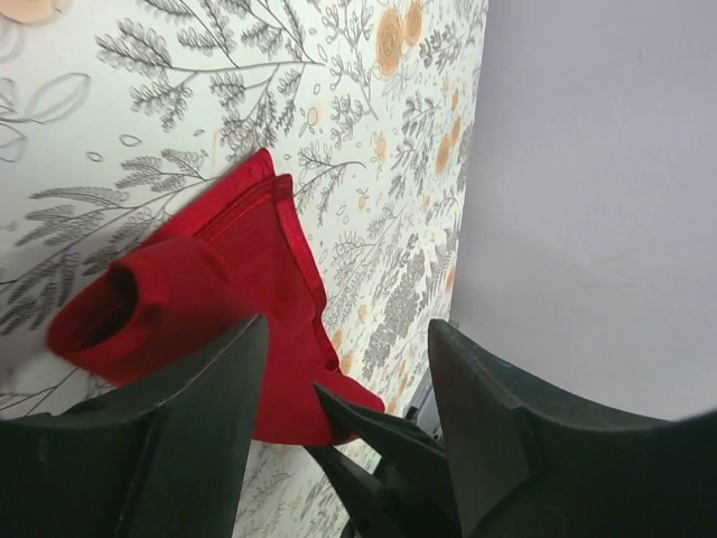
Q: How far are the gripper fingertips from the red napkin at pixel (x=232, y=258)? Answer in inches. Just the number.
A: 2.8
